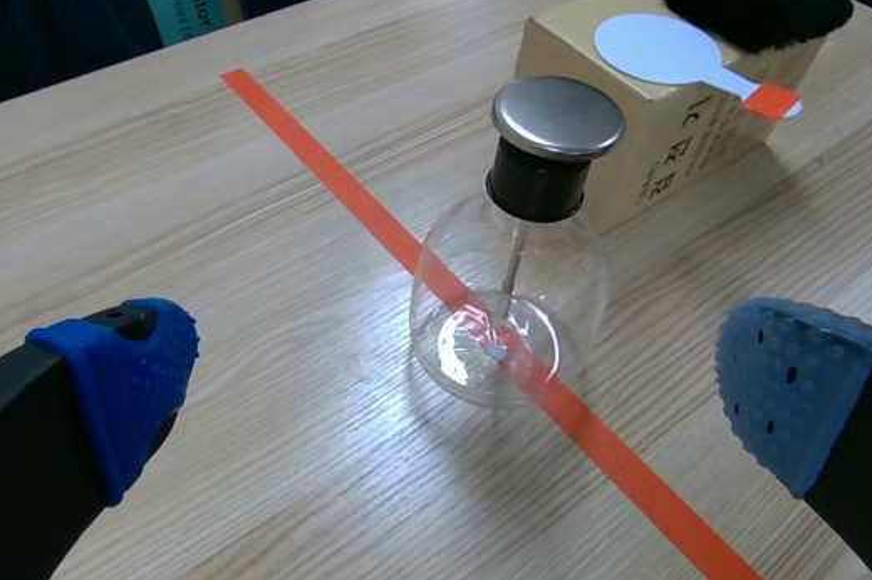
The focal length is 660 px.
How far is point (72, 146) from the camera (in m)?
0.449
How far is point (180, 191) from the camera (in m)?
0.425
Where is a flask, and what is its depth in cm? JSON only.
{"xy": [510, 285], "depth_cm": 28.2}
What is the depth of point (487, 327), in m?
0.295
